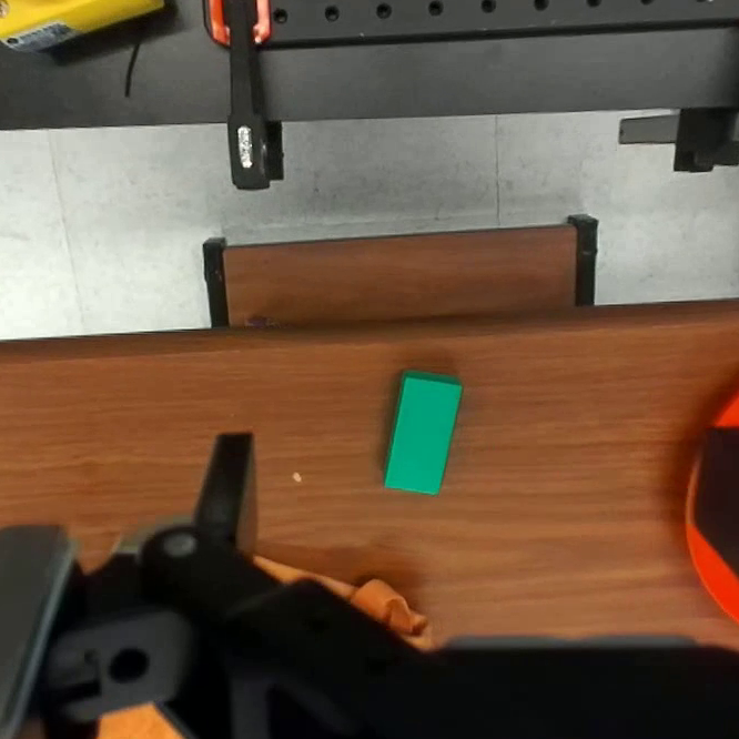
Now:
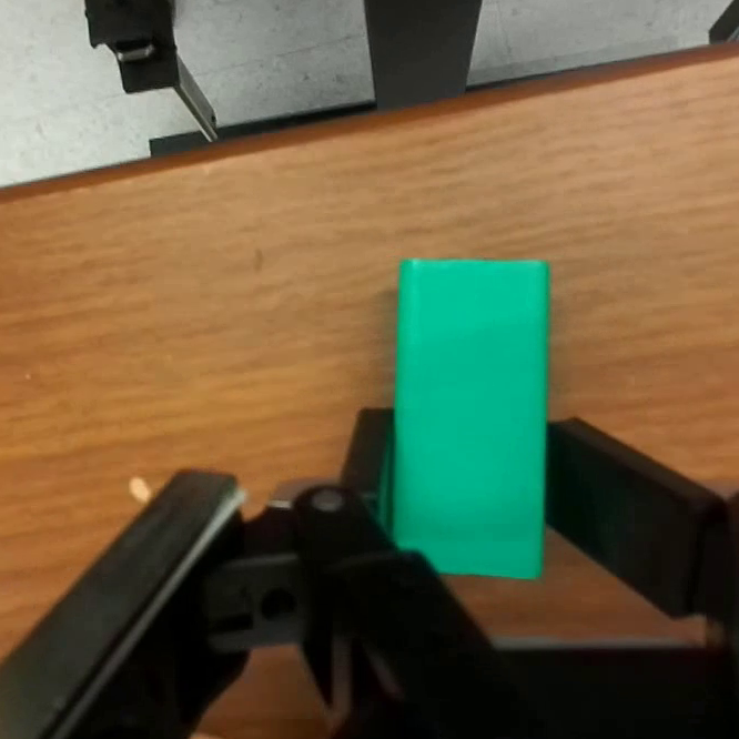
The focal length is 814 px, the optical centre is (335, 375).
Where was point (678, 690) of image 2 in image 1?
on the gripper
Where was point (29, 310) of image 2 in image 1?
[253, 397]
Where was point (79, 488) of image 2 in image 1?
[269, 475]
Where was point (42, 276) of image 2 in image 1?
[260, 383]
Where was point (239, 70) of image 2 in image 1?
out of view
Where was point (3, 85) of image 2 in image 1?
out of view
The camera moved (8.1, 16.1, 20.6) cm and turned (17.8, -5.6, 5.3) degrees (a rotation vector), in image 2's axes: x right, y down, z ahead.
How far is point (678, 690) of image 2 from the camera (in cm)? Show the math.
Match in image 1: it moves with the camera, so can't triangulate
Depth by eye ≈ 8.9 cm
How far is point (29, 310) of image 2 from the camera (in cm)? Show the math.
Match in image 1: (253, 397)
Lens distortion: small
Corrected for the turn = (253, 397) rotated by (-17.8, 5.6, -5.3) degrees = (346, 664)
Disparity in y = 664 - 310 = 354 px
Pixels from centre = 664 - 375 = 289 px
Depth = (focal length * move down - pixels from centre * move ahead) / disparity = (814 * 16.1 - 289 * 20.6) / 354 = (13105.4 - 5953.4) / 354 = 7152 / 354 = 20.2 cm
